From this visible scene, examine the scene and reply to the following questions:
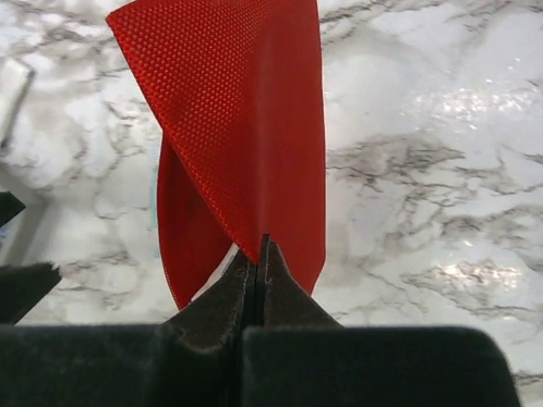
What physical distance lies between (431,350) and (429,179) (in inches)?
11.58

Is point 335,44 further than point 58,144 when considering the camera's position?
No

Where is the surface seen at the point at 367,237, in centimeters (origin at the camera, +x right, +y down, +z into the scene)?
(7.3, 2.6, 32.4)

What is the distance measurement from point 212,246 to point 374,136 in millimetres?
183

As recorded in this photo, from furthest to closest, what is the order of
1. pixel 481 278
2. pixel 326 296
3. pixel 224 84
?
pixel 326 296, pixel 481 278, pixel 224 84

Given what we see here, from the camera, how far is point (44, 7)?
1.215 ft

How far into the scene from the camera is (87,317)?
40.0cm

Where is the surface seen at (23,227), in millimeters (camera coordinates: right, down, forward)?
(-217, 21, 376)

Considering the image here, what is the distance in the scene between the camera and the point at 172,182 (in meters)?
0.156

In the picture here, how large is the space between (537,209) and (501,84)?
0.090 m

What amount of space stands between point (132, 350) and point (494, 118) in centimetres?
31.4

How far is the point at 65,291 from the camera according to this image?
1.320 ft

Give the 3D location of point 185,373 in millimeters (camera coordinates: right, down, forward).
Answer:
(-9, 18, 44)

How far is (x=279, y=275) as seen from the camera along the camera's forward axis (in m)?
0.110

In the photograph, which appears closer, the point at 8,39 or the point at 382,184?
the point at 382,184

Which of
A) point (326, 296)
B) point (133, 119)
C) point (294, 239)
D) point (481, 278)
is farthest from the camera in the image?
point (133, 119)

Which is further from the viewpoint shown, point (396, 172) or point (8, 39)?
point (8, 39)

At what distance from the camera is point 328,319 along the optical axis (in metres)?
0.083

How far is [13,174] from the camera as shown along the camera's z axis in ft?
1.316

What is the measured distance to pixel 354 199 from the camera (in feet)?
1.060

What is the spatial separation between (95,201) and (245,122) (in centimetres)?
30.6

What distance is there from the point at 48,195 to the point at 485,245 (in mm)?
371

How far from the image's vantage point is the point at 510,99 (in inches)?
11.30
